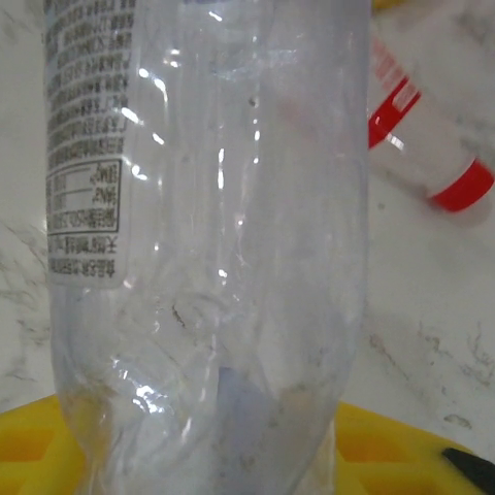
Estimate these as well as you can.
<question>In the photo, is the red cap at (x=472, y=186) further right or further left than the printed white label?</question>
<answer>right</answer>
<question>Measured from the camera, is the printed white label farther or closer than the red cap at (x=472, y=186)?</question>
<answer>closer</answer>
<question>In this photo, with respect to the printed white label, does the plastic bottle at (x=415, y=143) appear left or right?</question>
<answer>right</answer>
<question>Relative to where the printed white label is, is the plastic bottle closer to the lens or farther from it?</question>
<answer>farther</answer>
